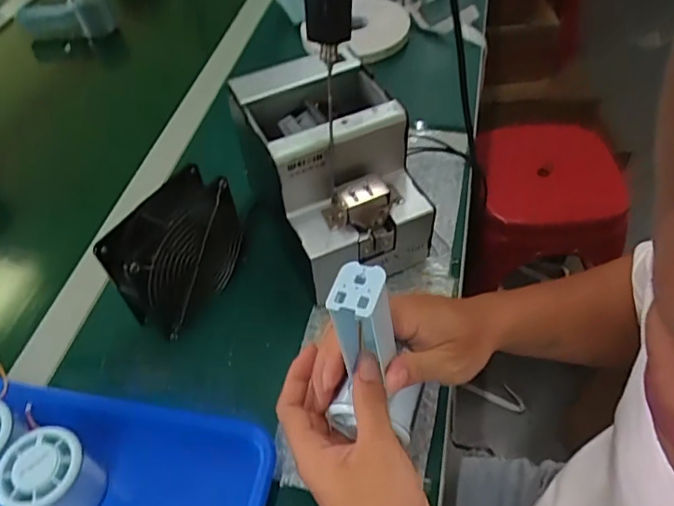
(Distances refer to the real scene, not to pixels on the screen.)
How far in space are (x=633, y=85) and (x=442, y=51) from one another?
0.802 m

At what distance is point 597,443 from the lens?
1.373 ft

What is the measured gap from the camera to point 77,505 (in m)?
0.409

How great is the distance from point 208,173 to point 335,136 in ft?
0.619

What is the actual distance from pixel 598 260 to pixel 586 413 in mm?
326

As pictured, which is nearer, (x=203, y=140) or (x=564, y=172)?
(x=203, y=140)

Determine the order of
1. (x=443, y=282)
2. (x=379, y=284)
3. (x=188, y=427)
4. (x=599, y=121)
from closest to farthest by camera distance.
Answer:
1. (x=379, y=284)
2. (x=188, y=427)
3. (x=443, y=282)
4. (x=599, y=121)

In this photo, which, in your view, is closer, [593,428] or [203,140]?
[203,140]

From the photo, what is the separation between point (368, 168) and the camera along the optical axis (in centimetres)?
49.7

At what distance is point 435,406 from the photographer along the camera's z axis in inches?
17.65

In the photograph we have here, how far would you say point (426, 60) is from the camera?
0.858 meters

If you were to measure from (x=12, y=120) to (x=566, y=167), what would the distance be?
3.880ft

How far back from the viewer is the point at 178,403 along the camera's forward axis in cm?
50.2

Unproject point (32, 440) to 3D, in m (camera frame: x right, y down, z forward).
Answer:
(-0.219, 0.135, 0.389)

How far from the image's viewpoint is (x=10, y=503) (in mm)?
361

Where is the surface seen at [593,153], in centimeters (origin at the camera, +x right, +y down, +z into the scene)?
(52.8, -20.4, 111.3)

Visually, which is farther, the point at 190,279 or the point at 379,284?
the point at 190,279

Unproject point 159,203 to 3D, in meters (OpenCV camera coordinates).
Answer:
(-0.147, -0.041, 0.448)

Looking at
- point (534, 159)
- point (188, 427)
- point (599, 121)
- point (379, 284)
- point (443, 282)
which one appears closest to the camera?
point (379, 284)

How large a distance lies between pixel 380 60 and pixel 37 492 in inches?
26.41

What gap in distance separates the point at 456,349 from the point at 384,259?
0.161m

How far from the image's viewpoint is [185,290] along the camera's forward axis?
0.487 meters

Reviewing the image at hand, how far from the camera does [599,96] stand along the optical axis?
54.59 inches
